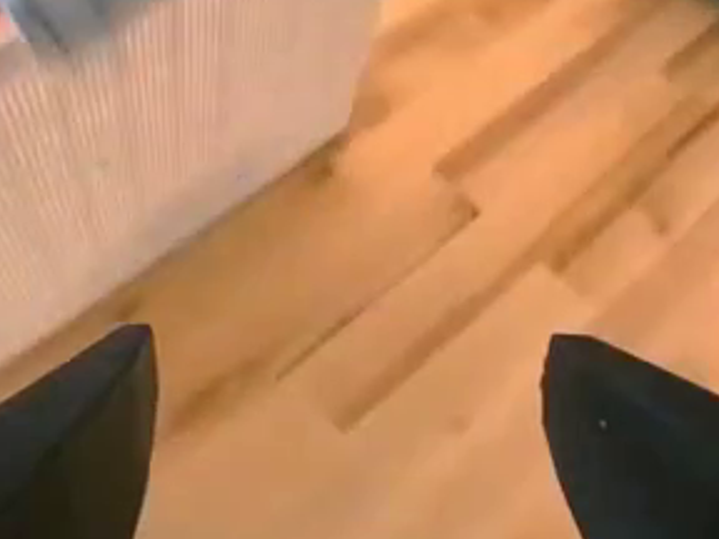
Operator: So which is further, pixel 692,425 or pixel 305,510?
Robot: pixel 305,510
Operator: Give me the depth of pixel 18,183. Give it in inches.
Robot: 12.1
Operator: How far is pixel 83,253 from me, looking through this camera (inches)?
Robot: 15.2
